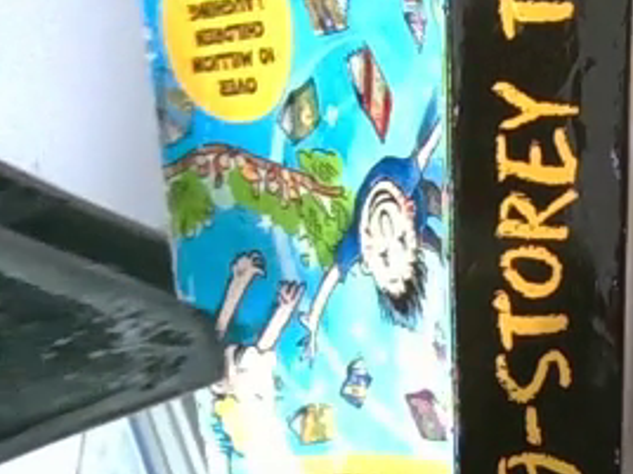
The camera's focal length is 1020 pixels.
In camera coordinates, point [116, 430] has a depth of 60 centimetres.
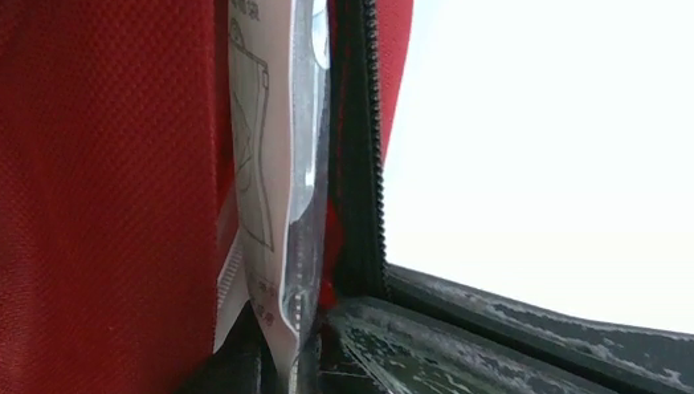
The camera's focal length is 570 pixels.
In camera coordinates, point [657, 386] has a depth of 10 centimetres.
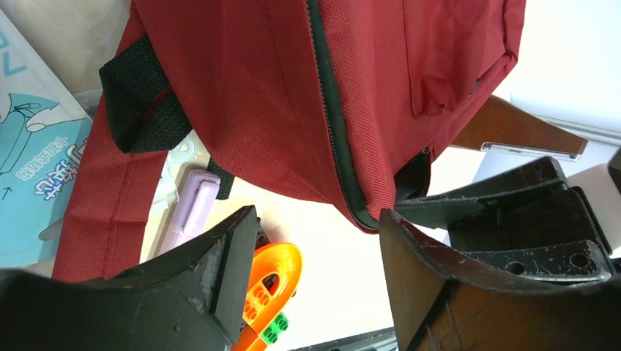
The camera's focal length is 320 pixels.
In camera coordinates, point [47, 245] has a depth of 16 centimetres.
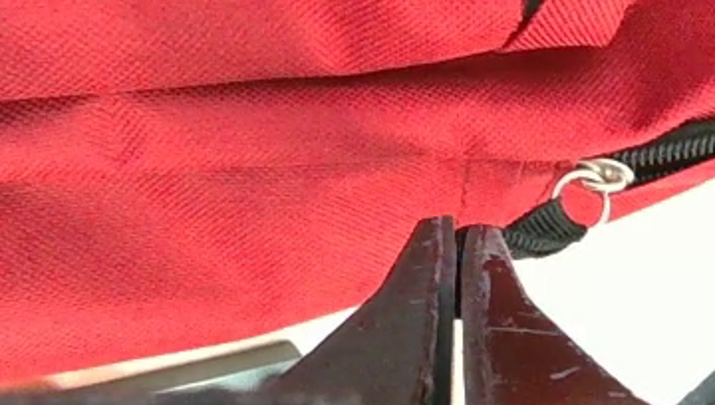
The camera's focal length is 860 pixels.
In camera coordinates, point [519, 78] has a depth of 18 centimetres.
